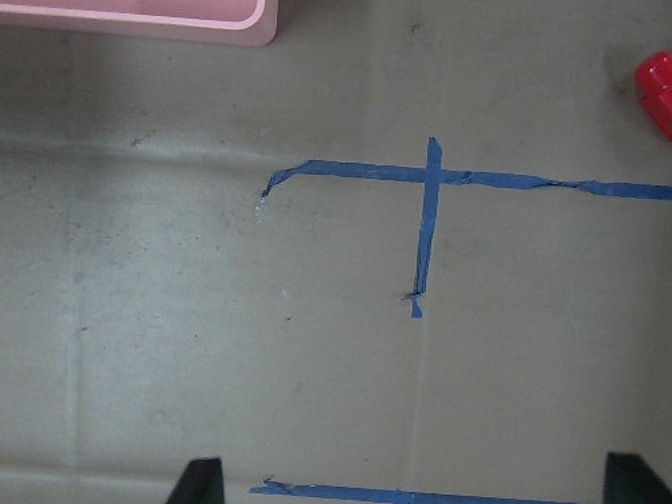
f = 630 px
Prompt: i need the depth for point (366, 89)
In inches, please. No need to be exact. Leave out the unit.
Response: 17

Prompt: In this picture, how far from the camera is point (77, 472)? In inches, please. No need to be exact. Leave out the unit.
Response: 19

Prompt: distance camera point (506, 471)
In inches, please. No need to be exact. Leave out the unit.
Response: 18

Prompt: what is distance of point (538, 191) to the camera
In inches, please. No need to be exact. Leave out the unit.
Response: 17

